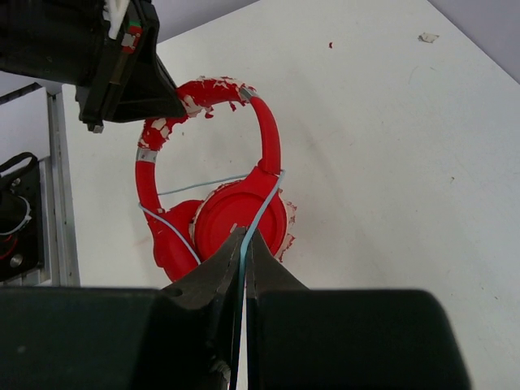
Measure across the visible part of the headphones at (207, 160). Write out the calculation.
Physical size: about 15.3 cm
Endpoints: (145, 211), (270, 111)
Size in the image = sqrt((270 - 145)^2 + (211 - 111)^2) = 160 px
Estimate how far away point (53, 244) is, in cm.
49.8
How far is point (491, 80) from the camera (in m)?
0.471
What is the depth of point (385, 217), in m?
0.415
